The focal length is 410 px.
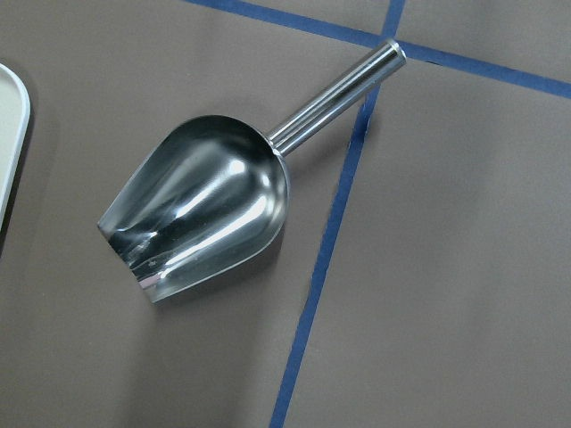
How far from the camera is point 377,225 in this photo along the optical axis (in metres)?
0.30

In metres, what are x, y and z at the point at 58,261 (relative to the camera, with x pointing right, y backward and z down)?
(-0.175, -0.317, 0.038)

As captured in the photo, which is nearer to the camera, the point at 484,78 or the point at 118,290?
the point at 484,78

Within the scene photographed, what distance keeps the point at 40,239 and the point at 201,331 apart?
14.3cm

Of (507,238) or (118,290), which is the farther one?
(118,290)

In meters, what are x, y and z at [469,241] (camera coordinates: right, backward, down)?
(0.132, -0.296, 0.021)

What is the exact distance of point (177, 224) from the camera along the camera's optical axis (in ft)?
0.94

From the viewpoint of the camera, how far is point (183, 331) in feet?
1.03

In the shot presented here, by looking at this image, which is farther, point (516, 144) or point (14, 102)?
point (14, 102)

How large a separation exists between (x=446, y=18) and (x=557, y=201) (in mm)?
152

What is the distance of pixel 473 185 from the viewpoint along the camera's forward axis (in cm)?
29.5

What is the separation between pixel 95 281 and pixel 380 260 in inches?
8.52

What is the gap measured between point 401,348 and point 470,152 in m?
0.15

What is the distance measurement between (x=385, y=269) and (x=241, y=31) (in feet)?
0.67

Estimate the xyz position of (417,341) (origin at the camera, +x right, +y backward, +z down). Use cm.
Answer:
(9.5, -30.1, 9.5)

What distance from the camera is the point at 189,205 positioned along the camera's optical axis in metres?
0.28

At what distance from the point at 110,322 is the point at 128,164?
12.2 cm

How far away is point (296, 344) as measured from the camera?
307mm

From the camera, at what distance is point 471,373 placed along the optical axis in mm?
299

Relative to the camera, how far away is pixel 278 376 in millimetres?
309

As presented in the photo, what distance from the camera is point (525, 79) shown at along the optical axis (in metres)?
0.29
